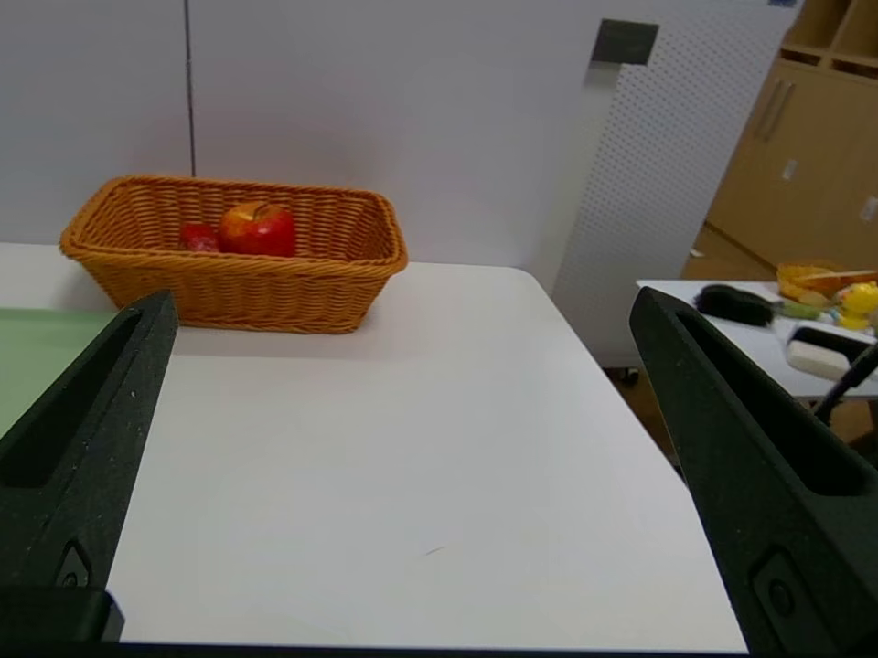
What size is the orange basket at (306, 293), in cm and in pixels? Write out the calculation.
True size ≈ 27.7 cm
Edge pixels: (60, 243), (404, 266)
Size in pixels = sqrt((404 - 60)^2 + (266 - 243)^2) = 345 px
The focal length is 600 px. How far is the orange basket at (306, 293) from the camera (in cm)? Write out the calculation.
Distance = focal length * true size / size in pixels = 600 * 27.7 / 345 = 48.2 cm
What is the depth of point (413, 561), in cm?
35.5
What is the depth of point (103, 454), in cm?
8.9
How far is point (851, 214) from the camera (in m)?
2.244
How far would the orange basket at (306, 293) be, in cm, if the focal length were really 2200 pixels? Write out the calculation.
Distance = focal length * true size / size in pixels = 2200 * 27.7 / 345 = 176.6 cm
